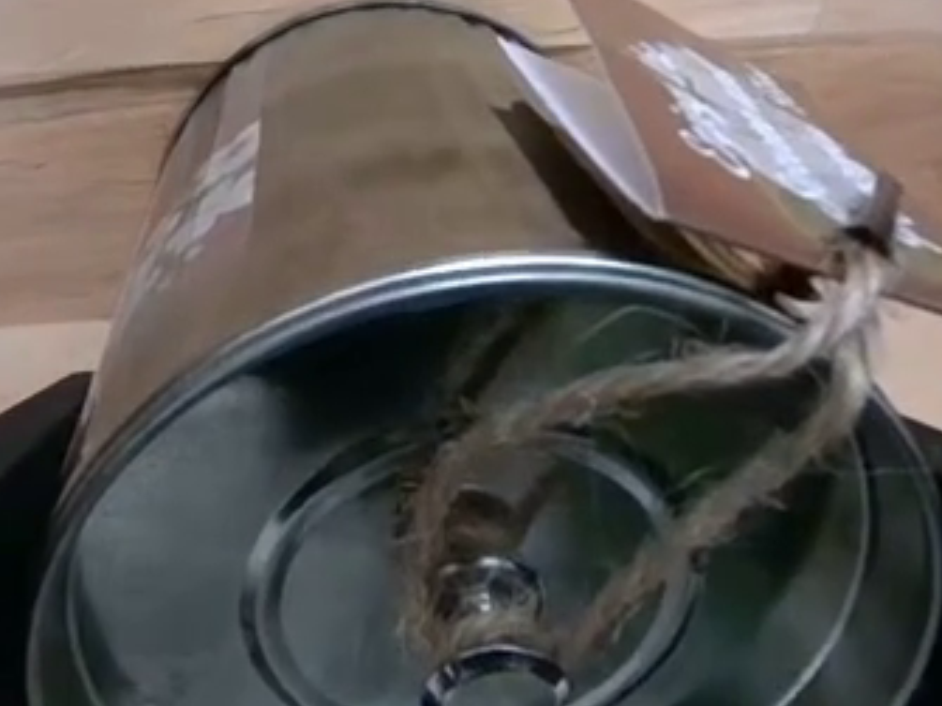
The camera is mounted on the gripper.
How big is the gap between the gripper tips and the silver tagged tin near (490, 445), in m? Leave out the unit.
0.040
